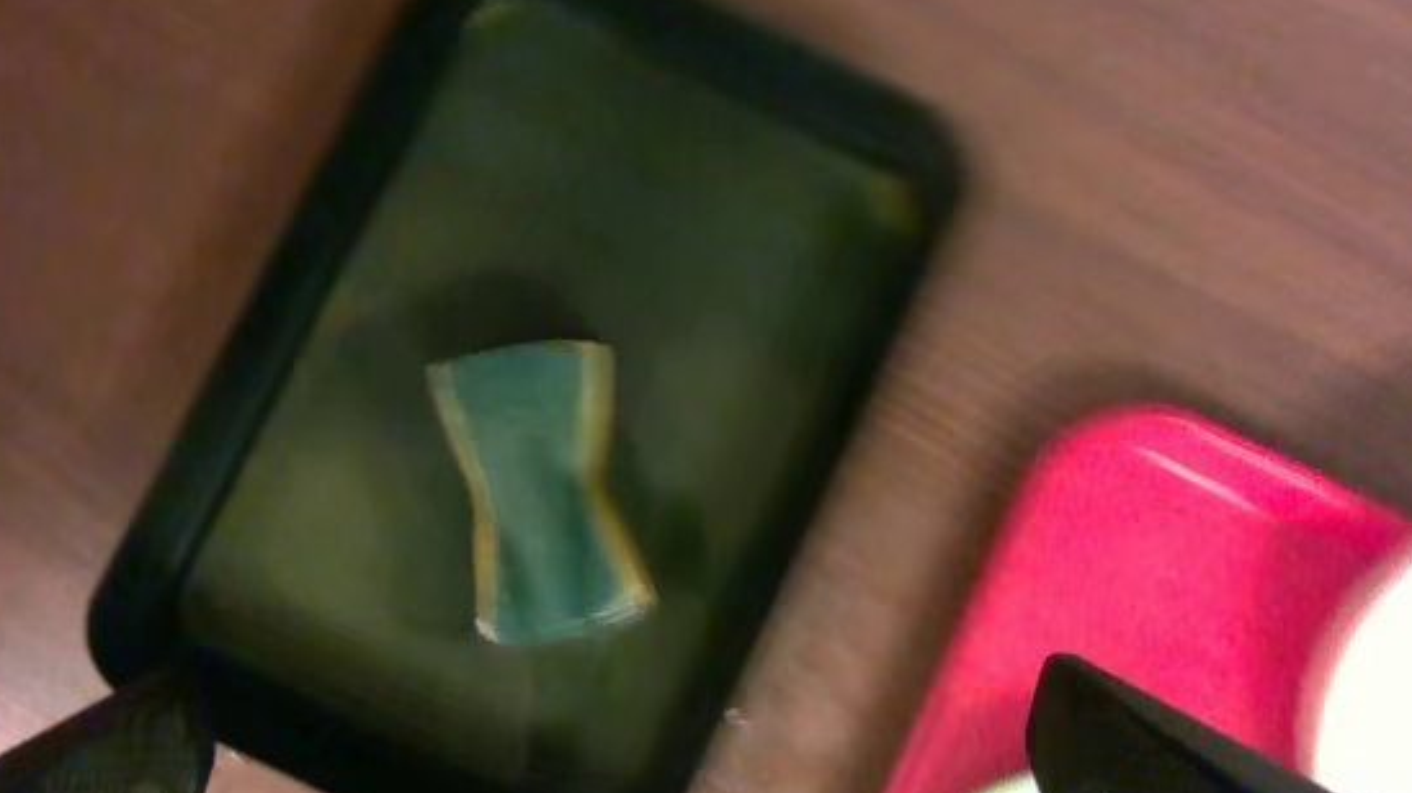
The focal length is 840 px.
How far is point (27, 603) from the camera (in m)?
0.286
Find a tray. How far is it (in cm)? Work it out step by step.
Position in the image: (614, 178)
Opposite edges: (265, 275), (800, 535)
Size in the image = √((800 - 265)² + (535 - 275)²) = 595 px
Real size ≈ 19.6 cm
Distance = focal length · real size / size in the image = 840 · 19.6 / 595 = 27.7 cm
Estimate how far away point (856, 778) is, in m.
0.293
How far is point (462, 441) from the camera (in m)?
0.270
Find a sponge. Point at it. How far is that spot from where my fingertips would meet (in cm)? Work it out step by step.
Where the fingertips would meet: pixel (616, 708), depth ≈ 9.5 cm
Sponge: pixel (524, 395), depth ≈ 26.5 cm
Forward = object depth - fingertip depth = 26.5 - 9.5 = 17.0 cm
Right of the fingertips ≈ -3.1 cm
Down from the fingertips ≈ -3.9 cm
Distance = √(forward² + right² + down²) = √(17.0² + (-3.1)² + (-3.9)²) = 17.7 cm
